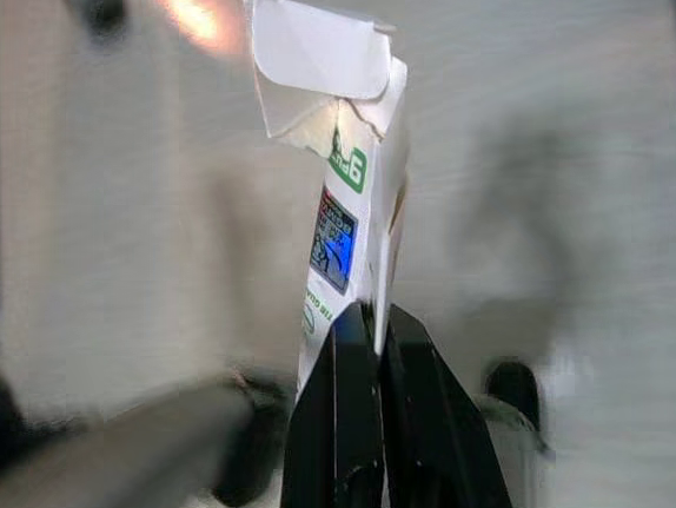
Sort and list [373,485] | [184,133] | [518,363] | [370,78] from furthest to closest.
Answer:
[184,133], [518,363], [370,78], [373,485]

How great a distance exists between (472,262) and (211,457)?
39.8 cm

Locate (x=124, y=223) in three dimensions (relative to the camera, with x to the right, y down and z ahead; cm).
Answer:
(-37.9, -5.4, 83.8)

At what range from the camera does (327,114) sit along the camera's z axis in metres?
0.12

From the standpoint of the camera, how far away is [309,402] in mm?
77

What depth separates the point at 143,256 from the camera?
2.699 ft

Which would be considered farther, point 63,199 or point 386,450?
point 63,199

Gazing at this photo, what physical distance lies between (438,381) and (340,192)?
0.201 feet

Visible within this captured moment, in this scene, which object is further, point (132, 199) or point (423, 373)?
point (132, 199)

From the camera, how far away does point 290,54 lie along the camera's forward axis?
0.323 feet

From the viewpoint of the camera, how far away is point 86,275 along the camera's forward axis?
0.86 metres

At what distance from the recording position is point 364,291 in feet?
0.36

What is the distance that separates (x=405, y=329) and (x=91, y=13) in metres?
1.05

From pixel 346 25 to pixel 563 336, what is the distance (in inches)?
21.31

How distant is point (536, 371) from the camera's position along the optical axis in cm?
55.3

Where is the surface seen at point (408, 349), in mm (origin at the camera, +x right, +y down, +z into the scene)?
(12, 17, 85)

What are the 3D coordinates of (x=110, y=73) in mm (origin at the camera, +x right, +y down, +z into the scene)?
(-422, -334, 875)

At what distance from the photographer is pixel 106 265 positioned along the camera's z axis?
84.7 cm

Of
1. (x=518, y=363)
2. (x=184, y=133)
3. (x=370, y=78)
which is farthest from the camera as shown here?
(x=184, y=133)

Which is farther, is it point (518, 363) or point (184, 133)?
point (184, 133)

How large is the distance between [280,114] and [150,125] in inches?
31.69

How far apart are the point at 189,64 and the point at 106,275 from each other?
0.40m

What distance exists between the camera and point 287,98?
4.67 inches
